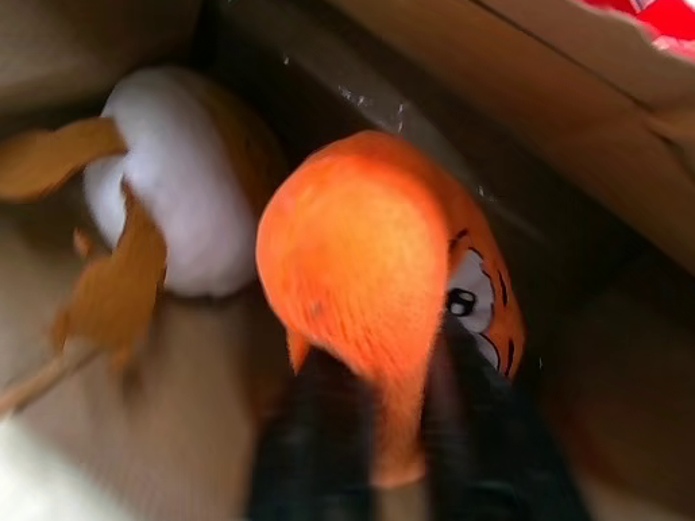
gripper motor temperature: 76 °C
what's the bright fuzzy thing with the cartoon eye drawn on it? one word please toy
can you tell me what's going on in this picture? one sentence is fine a dark gripper is over a bright orange soft toy with a cartoon face inside what looks like a cardboard box, with a white and brown toy lying nearby.
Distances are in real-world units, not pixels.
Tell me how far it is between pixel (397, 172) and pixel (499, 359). 56 mm
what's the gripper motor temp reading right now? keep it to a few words 76 °c
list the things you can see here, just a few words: orange plush, white and brown toy, cardboard box, dark gripper fingers
